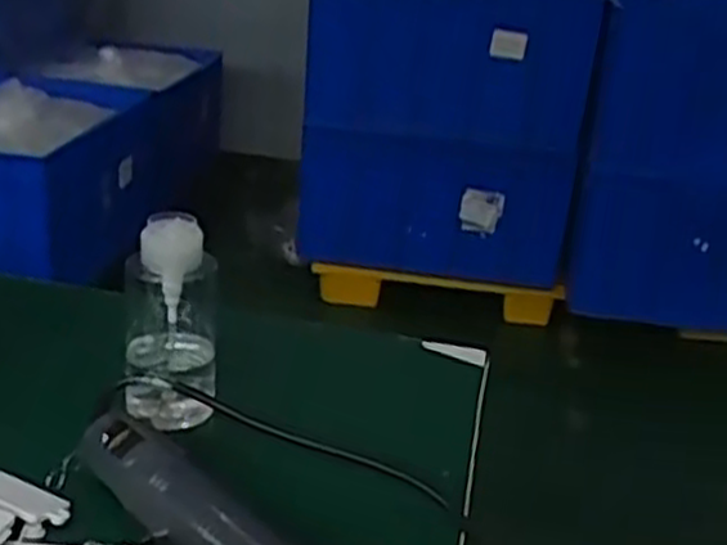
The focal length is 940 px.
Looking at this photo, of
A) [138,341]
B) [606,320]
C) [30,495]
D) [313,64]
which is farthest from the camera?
[606,320]

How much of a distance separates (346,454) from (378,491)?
0.03m

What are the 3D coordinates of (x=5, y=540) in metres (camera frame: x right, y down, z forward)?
(-0.194, 0.146, 0.506)

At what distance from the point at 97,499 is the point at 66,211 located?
1328mm

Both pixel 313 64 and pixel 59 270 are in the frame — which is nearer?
pixel 59 270

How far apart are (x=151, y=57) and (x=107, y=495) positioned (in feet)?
7.17

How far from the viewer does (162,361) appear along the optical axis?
64.7cm

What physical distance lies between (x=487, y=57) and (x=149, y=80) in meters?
1.02

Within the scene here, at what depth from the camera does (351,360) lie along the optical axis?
0.82 meters

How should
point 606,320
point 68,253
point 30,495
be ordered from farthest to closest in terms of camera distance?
point 606,320 > point 68,253 > point 30,495

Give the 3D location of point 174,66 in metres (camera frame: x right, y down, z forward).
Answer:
(-0.516, -0.564, 2.559)

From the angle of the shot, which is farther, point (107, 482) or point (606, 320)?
point (606, 320)

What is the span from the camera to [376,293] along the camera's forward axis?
233.5cm

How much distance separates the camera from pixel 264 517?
513mm

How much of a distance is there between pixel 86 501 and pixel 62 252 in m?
1.35

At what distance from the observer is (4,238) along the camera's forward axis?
6.063 ft

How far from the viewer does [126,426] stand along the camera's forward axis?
561mm

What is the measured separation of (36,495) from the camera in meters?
0.54

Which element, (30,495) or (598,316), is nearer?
(30,495)

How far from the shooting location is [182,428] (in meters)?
0.64

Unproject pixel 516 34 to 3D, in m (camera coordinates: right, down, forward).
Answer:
(0.361, -0.563, 2.237)

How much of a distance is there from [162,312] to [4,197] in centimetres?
131.4

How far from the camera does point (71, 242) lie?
1812 millimetres
